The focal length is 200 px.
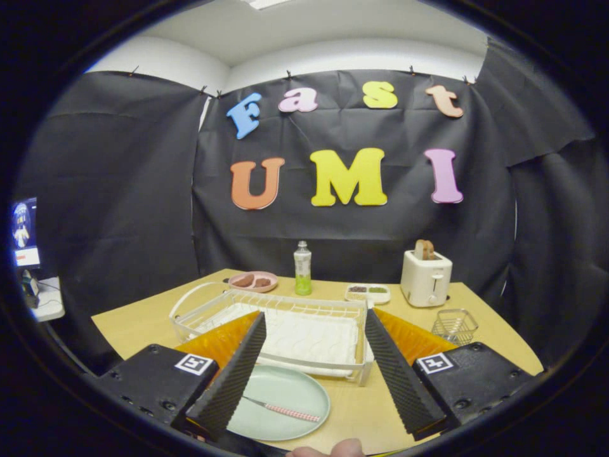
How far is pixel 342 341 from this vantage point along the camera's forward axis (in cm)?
36.2

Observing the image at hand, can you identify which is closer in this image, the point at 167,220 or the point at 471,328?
the point at 471,328

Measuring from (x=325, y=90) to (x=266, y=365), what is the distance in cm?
133.0

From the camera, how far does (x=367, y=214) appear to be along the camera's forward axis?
86.4cm

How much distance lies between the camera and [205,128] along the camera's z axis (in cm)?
104.0

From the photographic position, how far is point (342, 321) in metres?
0.451

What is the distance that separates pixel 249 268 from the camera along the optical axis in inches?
39.82

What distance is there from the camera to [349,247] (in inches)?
34.81

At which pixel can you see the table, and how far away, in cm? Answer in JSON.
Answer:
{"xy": [476, 311], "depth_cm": 39.5}

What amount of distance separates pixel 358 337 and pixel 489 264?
817 millimetres

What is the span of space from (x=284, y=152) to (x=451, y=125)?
0.898 m

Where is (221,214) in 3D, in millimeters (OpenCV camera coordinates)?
(-451, -86, 1039)

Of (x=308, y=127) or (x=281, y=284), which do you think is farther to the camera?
(x=308, y=127)

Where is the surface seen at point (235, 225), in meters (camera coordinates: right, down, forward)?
(-0.366, -0.023, 1.036)

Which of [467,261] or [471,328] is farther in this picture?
[467,261]

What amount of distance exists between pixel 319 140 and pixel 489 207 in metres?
0.917

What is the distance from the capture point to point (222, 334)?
0.325 ft

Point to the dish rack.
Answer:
(286, 304)

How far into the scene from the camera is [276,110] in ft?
3.196
